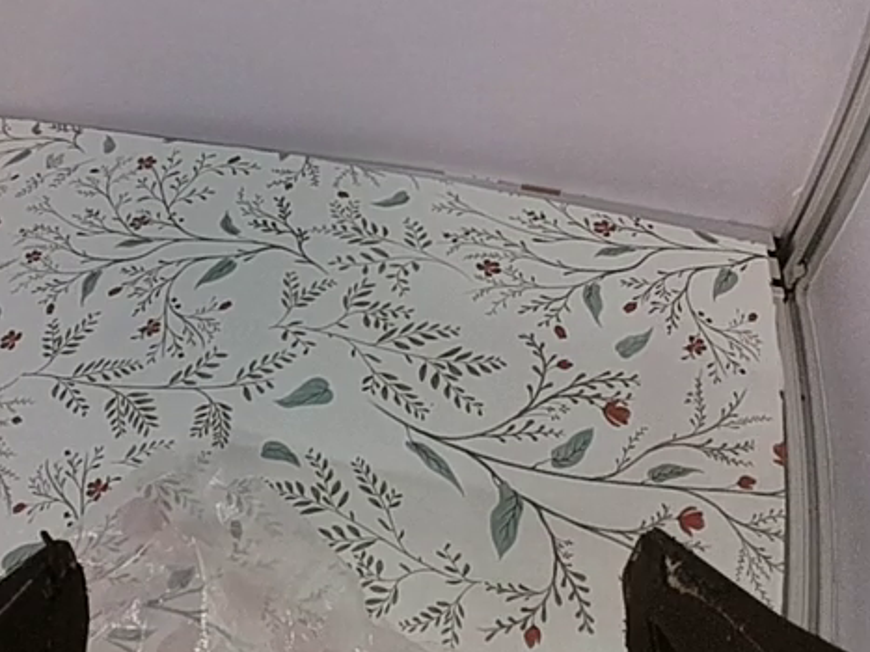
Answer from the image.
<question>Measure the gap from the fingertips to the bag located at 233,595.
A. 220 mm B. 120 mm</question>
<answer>A. 220 mm</answer>
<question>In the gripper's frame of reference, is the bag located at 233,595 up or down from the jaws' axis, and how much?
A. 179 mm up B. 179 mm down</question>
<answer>B. 179 mm down</answer>
